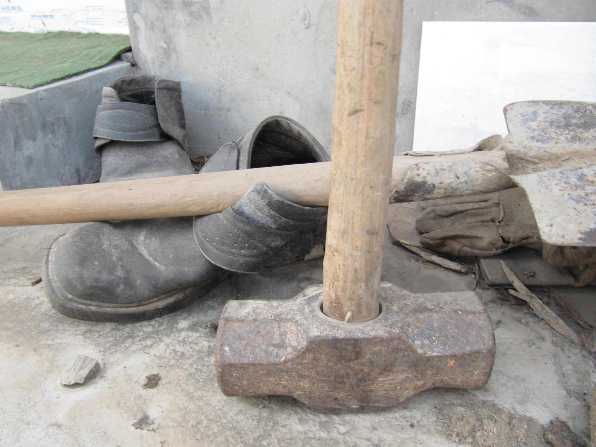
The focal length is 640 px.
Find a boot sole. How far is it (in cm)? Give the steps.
Position in the image: (120, 311)
Edges: (47, 297), (226, 275)
Apparent span = sqrt((226 - 47)^2 + (297 - 275)^2) = 180 px
True span ≈ 14.2 cm
Distance from the camera = focal length * true span / apparent span = 640 * 14.2 / 180 = 50.5 cm
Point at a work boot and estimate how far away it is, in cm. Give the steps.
Position in the image: (146, 245)
Edges: (120, 321), (177, 83)
Apparent span = sqrt((177 - 120)^2 + (321 - 83)^2) = 245 px
True span ≈ 19.9 cm
Distance from the camera = focal length * true span / apparent span = 640 * 19.9 / 245 = 52.0 cm
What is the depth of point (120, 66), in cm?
74.0
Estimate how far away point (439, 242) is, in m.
0.589
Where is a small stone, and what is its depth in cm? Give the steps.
Position in the image: (79, 371)
Edges: (60, 382), (97, 361)
Apparent span = sqrt((97 - 60)^2 + (382 - 361)^2) = 43 px
True span ≈ 3.0 cm
Distance from the camera = focal length * true span / apparent span = 640 * 3.0 / 43 = 44.7 cm
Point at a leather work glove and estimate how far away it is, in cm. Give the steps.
Position in the image: (478, 223)
Edges: (416, 227), (535, 221)
Apparent span = sqrt((535 - 416)^2 + (227 - 221)^2) = 119 px
True span ≈ 10.8 cm
Distance from the camera = focal length * true span / apparent span = 640 * 10.8 / 119 = 58.1 cm
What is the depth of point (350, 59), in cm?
37.3
